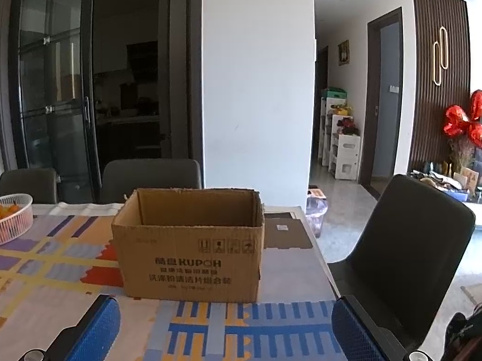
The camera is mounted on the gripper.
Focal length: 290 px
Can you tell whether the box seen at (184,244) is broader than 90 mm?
Yes.
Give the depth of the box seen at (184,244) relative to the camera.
That's 420 mm.
